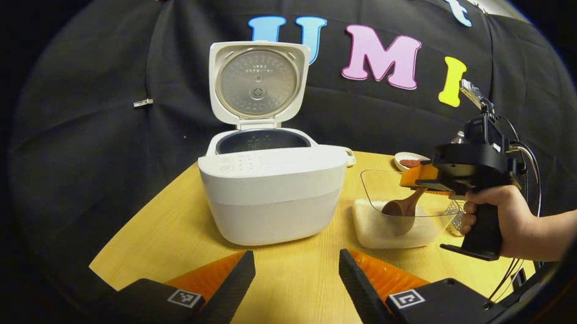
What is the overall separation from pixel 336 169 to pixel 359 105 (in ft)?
1.945

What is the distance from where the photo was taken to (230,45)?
1.156 ft

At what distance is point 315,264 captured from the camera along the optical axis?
0.951 feet

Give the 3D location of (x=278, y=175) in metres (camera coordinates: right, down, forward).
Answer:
(-0.013, 0.019, 0.245)

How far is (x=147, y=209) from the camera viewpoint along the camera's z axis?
0.380 metres

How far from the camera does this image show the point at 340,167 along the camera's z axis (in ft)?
0.886

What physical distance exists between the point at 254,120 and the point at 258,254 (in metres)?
0.357

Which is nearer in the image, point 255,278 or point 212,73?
point 255,278

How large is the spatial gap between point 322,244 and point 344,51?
30.43 inches

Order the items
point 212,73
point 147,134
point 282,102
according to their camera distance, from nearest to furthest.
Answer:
point 212,73 → point 282,102 → point 147,134

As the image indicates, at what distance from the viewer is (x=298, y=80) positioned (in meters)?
0.446

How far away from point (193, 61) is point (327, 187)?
0.845 meters

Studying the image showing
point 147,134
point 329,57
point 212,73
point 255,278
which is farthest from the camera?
point 147,134

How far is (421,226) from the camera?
0.874 feet

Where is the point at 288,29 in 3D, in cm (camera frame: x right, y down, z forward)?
(-0.4, -61.8, 62.4)

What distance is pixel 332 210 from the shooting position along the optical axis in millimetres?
318

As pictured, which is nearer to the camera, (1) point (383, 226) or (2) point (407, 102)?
(1) point (383, 226)

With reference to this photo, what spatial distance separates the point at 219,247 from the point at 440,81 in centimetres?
107.7

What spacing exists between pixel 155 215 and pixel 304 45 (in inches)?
22.64

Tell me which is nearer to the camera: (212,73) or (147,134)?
(212,73)

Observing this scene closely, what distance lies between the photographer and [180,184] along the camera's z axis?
0.502 meters

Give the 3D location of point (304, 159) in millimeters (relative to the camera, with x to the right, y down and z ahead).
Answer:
(22, -3, 269)

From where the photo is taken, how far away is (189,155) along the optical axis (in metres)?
0.887
